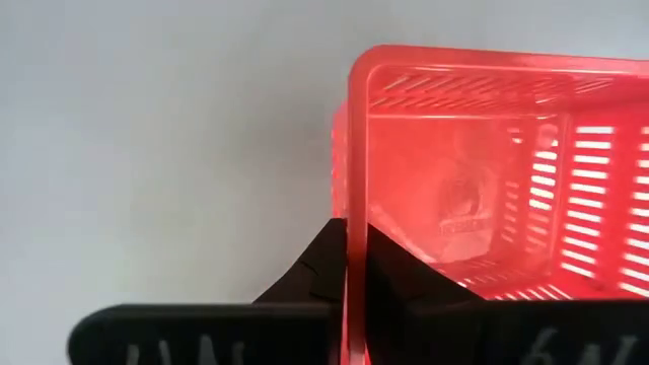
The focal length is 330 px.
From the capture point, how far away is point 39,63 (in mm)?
172

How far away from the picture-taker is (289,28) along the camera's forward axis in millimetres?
194

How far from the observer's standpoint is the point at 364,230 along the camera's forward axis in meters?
0.080

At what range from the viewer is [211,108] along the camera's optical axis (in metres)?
0.192

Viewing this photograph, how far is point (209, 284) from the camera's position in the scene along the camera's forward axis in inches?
8.24

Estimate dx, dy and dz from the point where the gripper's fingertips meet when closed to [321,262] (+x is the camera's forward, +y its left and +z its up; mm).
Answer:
(-36, 11, 1)

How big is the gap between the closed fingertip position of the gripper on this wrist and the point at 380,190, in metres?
0.085

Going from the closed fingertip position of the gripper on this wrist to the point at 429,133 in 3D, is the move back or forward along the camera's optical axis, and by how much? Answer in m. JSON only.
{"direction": "forward", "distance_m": 0.083}

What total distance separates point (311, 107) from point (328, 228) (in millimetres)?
123

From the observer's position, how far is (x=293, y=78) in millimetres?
199

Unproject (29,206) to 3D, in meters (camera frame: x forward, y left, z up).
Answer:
(0.182, 0.165, -0.013)

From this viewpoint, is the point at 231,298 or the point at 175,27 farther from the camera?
the point at 231,298

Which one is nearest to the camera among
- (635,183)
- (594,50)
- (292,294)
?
(292,294)

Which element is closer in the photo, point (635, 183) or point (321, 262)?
point (321, 262)

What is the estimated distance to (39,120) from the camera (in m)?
0.176

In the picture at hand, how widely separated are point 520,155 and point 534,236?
55mm

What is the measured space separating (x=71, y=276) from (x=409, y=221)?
20.3 cm

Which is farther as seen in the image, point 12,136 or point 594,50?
point 594,50

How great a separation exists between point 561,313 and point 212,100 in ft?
0.629

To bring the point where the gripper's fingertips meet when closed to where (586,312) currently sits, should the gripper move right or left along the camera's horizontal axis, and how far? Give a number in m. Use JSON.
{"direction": "right", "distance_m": 0.017}

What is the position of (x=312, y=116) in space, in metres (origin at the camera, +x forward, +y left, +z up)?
(0.204, 0.007, 0.042)

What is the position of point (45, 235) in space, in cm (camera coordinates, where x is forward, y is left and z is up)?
(18.6, 16.0, -3.0)

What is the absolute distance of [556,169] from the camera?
0.680ft

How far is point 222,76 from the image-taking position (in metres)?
0.191

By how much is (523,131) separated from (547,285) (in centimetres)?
9.8

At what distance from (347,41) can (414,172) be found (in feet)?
0.297

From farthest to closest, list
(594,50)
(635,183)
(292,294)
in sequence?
(594,50), (635,183), (292,294)
